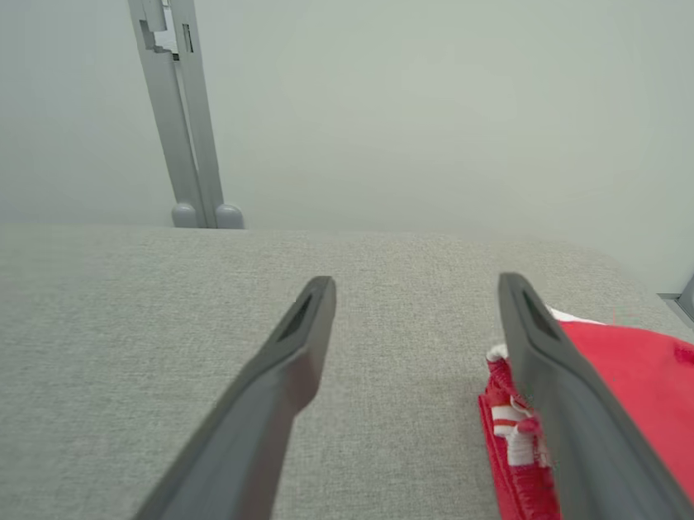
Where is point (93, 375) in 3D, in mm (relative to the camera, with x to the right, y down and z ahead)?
(-144, 66, 251)

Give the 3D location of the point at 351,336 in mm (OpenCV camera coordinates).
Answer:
(4, 53, 282)

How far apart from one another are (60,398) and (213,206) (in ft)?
1.644

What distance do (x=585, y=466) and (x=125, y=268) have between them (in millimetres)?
351

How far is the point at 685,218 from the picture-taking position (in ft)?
2.270

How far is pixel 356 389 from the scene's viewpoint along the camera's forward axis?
246mm

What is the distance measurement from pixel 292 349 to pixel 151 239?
34.0cm

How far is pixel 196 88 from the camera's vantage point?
597 millimetres

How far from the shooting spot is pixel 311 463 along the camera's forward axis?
0.211m

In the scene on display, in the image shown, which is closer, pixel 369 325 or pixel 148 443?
pixel 148 443

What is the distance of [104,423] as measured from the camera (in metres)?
0.227

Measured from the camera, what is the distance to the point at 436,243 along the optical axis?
1.309ft

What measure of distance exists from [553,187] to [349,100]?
14.82 inches

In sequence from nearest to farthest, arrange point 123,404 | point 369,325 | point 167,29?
point 123,404 → point 369,325 → point 167,29

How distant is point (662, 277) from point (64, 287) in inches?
38.50

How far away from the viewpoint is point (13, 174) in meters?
0.682

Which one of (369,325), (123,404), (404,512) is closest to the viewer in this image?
(404,512)

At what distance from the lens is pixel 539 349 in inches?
3.06

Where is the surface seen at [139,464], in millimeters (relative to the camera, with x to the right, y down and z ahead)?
(-100, 99, 210)

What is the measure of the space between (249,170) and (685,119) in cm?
71.2

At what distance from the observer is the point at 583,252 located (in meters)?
0.410

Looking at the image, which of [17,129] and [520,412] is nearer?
[520,412]

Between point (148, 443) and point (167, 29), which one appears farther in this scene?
point (167, 29)
